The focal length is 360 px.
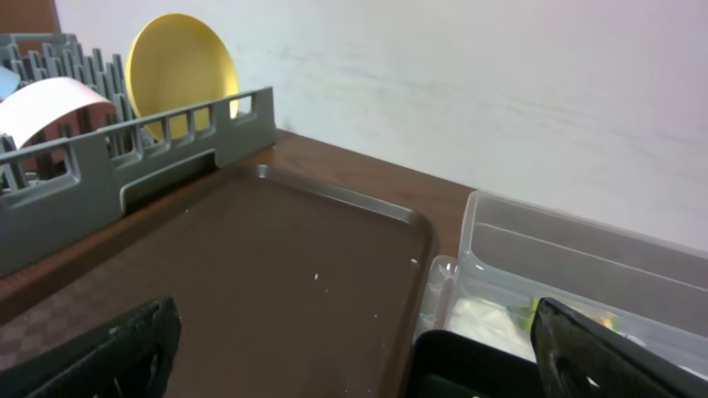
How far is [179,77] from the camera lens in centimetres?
48.4

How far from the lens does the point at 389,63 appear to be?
0.585 metres

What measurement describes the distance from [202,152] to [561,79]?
0.507m

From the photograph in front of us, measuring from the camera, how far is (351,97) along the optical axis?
63.4cm

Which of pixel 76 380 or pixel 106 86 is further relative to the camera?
pixel 106 86

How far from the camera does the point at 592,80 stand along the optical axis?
0.482 meters

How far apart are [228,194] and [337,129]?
0.271 m

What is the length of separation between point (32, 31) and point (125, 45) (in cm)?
22.7

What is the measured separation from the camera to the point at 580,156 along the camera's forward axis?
52.6 centimetres

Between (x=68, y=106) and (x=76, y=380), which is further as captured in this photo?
(x=68, y=106)

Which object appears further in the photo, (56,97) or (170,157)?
(170,157)

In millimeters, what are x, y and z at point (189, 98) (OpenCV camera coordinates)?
(-226, -138, 501)

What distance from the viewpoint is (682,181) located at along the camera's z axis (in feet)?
1.602

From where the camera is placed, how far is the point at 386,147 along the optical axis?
2.117 ft

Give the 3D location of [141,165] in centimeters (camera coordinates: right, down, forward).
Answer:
(-23.7, -3.6, 40.4)

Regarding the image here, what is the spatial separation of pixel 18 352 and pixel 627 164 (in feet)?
2.277

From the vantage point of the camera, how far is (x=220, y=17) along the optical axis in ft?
2.221
